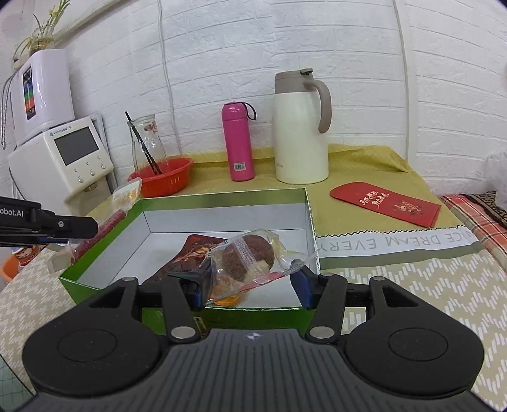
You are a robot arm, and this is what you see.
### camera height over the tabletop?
19.5 cm

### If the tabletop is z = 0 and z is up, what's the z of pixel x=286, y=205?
4.5 cm

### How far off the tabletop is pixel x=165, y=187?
2.7 cm

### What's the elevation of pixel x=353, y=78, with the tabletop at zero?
23.8 cm

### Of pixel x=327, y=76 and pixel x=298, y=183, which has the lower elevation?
Pixel x=298, y=183

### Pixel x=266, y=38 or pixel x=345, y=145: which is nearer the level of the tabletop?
Pixel x=345, y=145

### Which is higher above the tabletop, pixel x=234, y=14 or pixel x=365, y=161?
Pixel x=234, y=14

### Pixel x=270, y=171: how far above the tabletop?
0.0 cm

